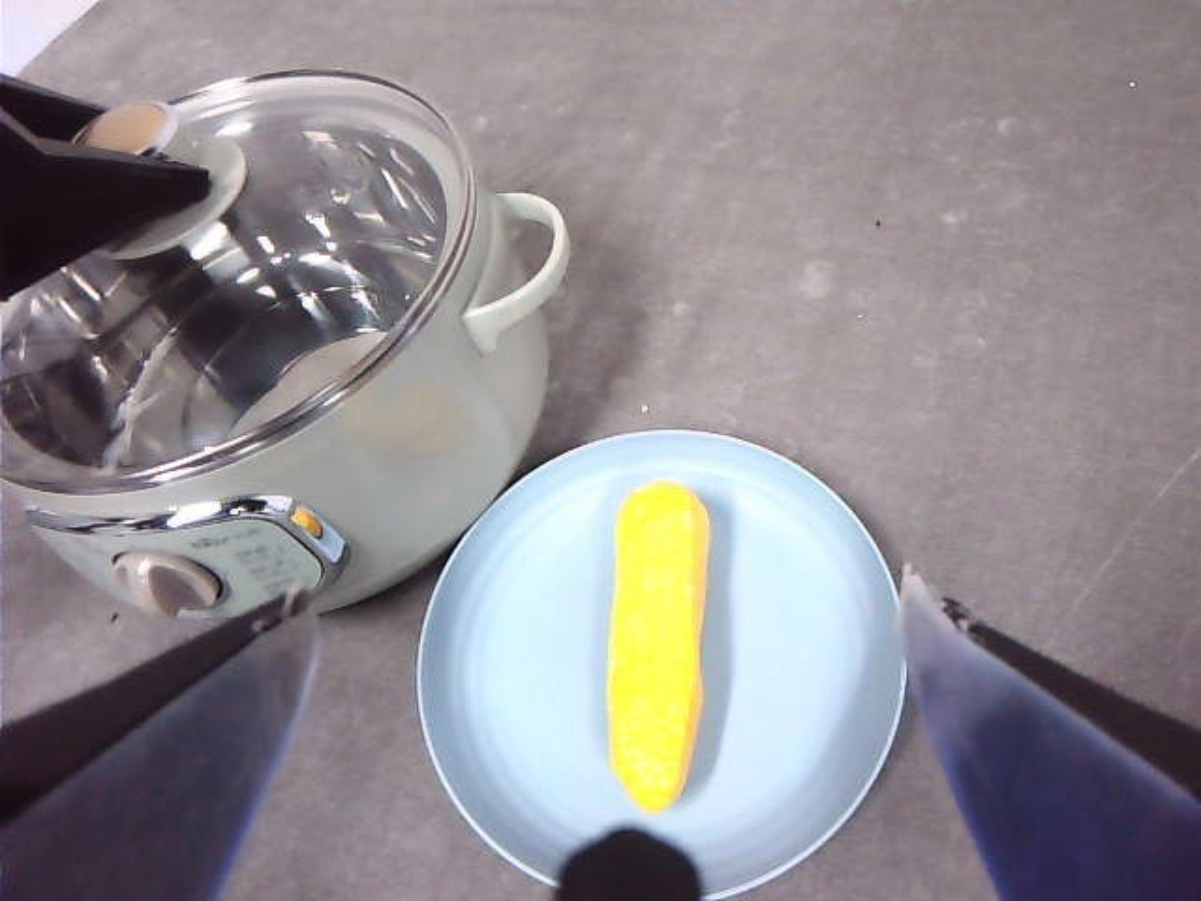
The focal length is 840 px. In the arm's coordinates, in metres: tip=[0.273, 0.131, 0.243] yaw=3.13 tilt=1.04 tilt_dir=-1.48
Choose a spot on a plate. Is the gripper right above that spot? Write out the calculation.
Plate: at (802, 667)
Spot straight below the gripper: (706, 897)
Gap right in the picture: about 0.045 m
Gap up in the picture: about 0.084 m
Picture right, in the arm's axes = (cos(yaw), sin(yaw)) = (cos(3.13), sin(3.13)) = (-1.000, 0.012)
Picture up, in the arm's axes = (-sin(yaw), cos(yaw)) = (-0.012, -1.000)
Move = gap right * picture right + gap up * picture up = 0.045 * (-1.000, 0.012) + 0.084 * (-0.012, -1.000) = (-0.046, -0.083) m
Target = tip + move = (0.273, 0.131) + (-0.046, -0.083) = (0.227, 0.048) m
Distance to move = sqrt((-0.046)^2 + (-0.083)^2) = 0.095 m
Lined up (within 0.02 m)? 0.095 >= 0.02, so no
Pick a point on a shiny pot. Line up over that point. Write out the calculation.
Shiny pot: at (276, 393)
Spot straight below the gripper: (706, 897)
Gap right in the picture: about -0.219 m
Gap up in the picture: about 0.244 m
Picture right, in the arm's axes = (cos(yaw), sin(yaw)) = (cos(3.13), sin(3.13)) = (-1.000, 0.012)
Picture up, in the arm's axes = (-sin(yaw), cos(yaw)) = (-0.012, -1.000)
Move = gap right * picture right + gap up * picture up = -0.219 * (-1.000, 0.012) + 0.244 * (-0.012, -1.000) = (0.216, -0.247) m
Target = tip + move = (0.273, 0.131) + (0.216, -0.247) = (0.489, -0.116) m
Distance to move = sqrt(0.216^2 + (-0.247)^2) = 0.328 m
Lined up to begin with (within 0.02 m)? 0.328 >= 0.02, so no
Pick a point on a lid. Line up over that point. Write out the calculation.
Lid: at (156, 361)
Spot straight below the gripper: (706, 897)
Gap right in the picture: about -0.261 m
Gap up in the picture: about 0.236 m
Picture right, in the arm's axes = (cos(yaw), sin(yaw)) = (cos(3.13), sin(3.13)) = (-1.000, 0.012)
Picture up, in the arm's axes = (-sin(yaw), cos(yaw)) = (-0.012, -1.000)
Move = gap right * picture right + gap up * picture up = -0.261 * (-1.000, 0.012) + 0.236 * (-0.012, -1.000) = (0.258, -0.239) m
Target = tip + move = (0.273, 0.131) + (0.258, -0.239) = (0.531, -0.108) m
Distance to move = sqrt(0.258^2 + (-0.239)^2) = 0.352 m
Lined up to begin with (within 0.02 m)? 0.352 >= 0.02, so no
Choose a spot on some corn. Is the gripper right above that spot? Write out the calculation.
Corn: at (661, 520)
Spot straight below the gripper: (706, 897)
Gap right in the picture: about -0.009 m
Gap up in the picture: about 0.135 m
Picture right, in the arm's axes = (cos(yaw), sin(yaw)) = (cos(3.13), sin(3.13)) = (-1.000, 0.012)
Picture up, in the arm's axes = (-sin(yaw), cos(yaw)) = (-0.012, -1.000)
Move = gap right * picture right + gap up * picture up = -0.009 * (-1.000, 0.012) + 0.135 * (-0.012, -1.000) = (0.007, -0.135) m
Target = tip + move = (0.273, 0.131) + (0.007, -0.135) = (0.280, -0.004) m
Distance to move = sqrt(0.007^2 + (-0.135)^2) = 0.135 m
Lined up (within 0.02 m)? 0.135 >= 0.02, so no
